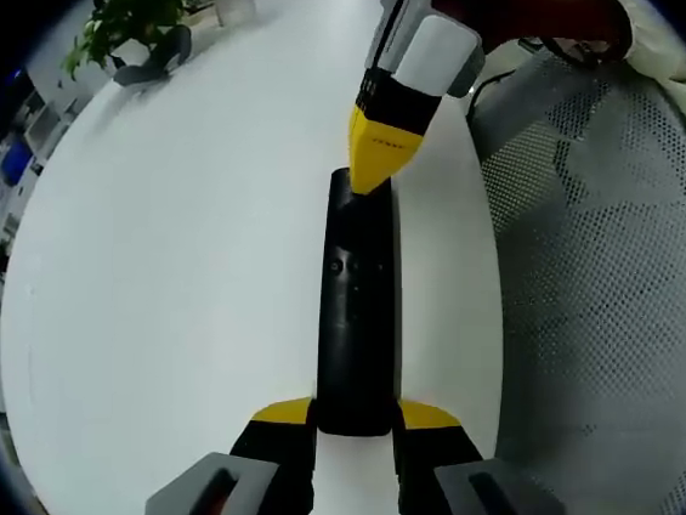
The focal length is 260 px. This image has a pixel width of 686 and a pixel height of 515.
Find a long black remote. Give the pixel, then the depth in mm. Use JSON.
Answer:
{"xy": [355, 312], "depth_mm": 128}

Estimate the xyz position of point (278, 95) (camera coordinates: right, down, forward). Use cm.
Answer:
(-6.6, -16.3, 21.5)

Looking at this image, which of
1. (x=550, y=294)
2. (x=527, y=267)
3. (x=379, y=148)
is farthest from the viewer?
(x=527, y=267)

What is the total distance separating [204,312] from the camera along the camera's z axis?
144 mm

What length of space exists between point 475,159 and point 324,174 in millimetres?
116

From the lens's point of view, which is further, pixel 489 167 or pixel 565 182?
pixel 489 167

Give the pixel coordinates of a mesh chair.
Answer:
(612, 276)

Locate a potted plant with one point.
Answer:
(139, 3)

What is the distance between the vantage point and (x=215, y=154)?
7.51 inches

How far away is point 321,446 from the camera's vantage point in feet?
0.372

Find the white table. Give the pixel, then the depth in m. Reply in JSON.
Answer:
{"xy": [175, 276], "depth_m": 0.154}

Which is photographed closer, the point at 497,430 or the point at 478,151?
the point at 497,430

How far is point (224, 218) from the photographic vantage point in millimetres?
166

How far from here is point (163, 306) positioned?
0.146 m

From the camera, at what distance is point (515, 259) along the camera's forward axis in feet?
0.551

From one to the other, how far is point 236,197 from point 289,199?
0.138 ft

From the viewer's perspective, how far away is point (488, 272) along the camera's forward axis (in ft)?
0.458

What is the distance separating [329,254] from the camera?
0.142 metres

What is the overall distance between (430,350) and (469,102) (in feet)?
0.756

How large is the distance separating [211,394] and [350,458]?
9.0 cm

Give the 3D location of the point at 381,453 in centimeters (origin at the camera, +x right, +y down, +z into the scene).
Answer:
(2.0, 10.7, 11.0)
